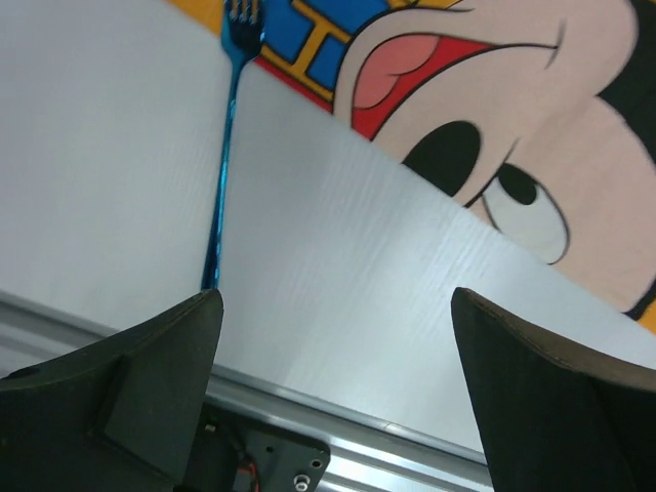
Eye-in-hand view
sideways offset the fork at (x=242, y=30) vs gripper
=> It's 5.5 centimeters left.
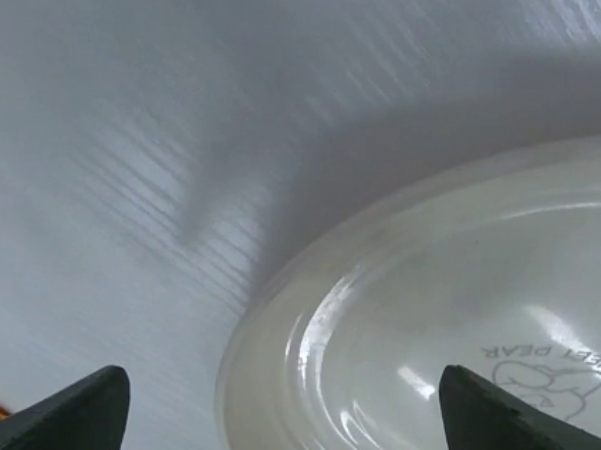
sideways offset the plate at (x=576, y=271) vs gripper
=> It's 7.8 centimeters right.
